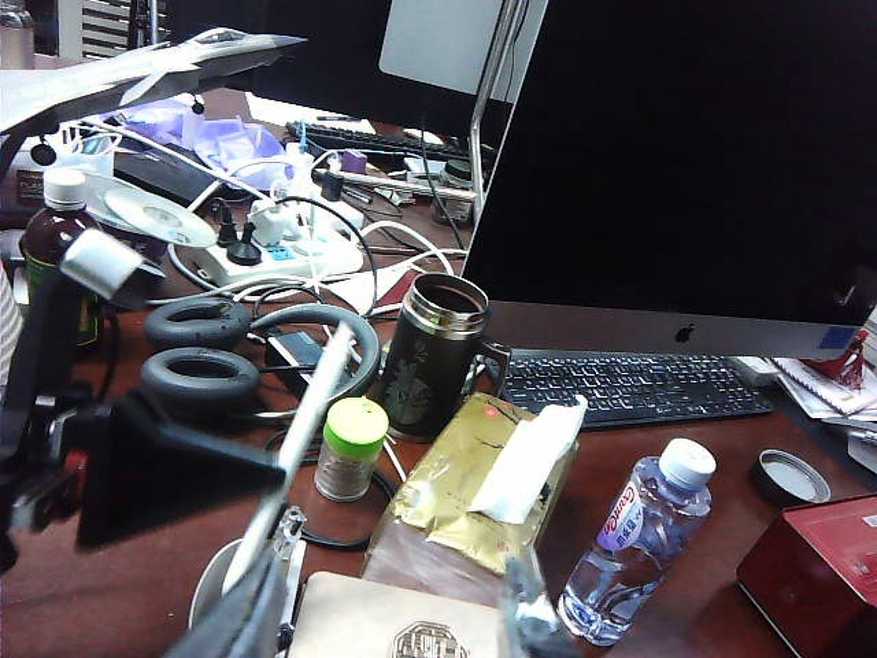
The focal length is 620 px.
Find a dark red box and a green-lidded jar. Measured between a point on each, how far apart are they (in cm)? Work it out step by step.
Dark red box: at (809, 575), depth ≈ 51.4 cm
Green-lidded jar: at (354, 431), depth ≈ 50.2 cm
Offset across the image ≈ 39.2 cm
Depth offset = 51.4 - 50.2 = 1.2 cm
Straight-line distance = √(offset across the image² + depth offset²) = √(39.2² + 1.2²) = 39.2 cm
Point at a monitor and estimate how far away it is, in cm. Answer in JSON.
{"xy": [680, 204], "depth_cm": 66.0}
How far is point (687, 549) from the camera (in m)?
0.610
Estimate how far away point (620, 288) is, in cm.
70.1
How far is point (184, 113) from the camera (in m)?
0.999
